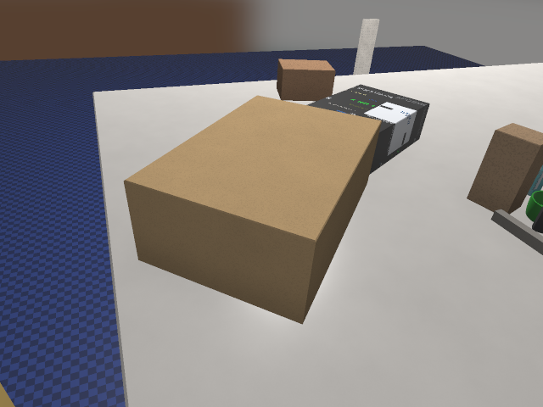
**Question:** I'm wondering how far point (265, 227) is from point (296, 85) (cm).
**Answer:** 49

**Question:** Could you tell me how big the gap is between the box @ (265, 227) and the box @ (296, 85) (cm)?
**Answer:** 22

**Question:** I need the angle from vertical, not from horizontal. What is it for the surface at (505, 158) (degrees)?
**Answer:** 0

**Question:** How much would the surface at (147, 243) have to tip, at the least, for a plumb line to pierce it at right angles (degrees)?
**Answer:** 90

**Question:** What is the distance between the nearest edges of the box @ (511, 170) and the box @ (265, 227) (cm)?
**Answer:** 11

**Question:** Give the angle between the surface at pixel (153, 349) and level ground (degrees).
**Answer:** 0

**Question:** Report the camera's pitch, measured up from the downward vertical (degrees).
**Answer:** 56

